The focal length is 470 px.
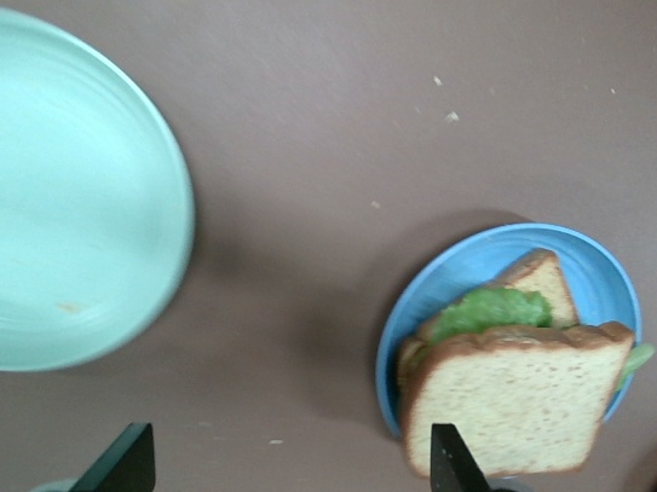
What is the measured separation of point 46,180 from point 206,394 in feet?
0.56

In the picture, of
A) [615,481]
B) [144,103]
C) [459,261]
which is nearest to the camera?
[144,103]

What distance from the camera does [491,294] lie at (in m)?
0.29

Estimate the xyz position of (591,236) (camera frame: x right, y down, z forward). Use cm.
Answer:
(19.4, -0.7, 34.6)

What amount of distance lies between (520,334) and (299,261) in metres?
0.15

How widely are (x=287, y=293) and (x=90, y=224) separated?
0.13m

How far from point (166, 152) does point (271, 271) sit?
100 mm

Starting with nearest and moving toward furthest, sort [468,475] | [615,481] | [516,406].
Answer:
[468,475] → [516,406] → [615,481]

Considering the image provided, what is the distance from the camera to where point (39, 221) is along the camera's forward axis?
276mm

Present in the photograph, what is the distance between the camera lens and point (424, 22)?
291 mm

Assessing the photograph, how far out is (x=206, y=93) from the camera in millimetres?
280

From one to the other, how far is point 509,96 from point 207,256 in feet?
0.74

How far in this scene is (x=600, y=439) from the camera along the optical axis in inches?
15.47

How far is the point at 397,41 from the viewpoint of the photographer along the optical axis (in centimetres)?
29.1

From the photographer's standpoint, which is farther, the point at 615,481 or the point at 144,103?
the point at 615,481

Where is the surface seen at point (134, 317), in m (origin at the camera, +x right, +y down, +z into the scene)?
(-0.120, 0.044, 0.288)

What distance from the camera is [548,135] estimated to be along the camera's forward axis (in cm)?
32.2

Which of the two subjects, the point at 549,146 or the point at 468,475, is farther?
the point at 549,146

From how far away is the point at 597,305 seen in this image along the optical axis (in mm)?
350

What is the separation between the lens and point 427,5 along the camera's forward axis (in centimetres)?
28.9

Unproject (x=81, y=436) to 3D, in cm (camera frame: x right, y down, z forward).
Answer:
(-17.2, 13.3, 31.8)

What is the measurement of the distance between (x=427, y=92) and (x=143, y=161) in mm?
181

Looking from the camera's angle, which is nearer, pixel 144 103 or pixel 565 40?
pixel 144 103
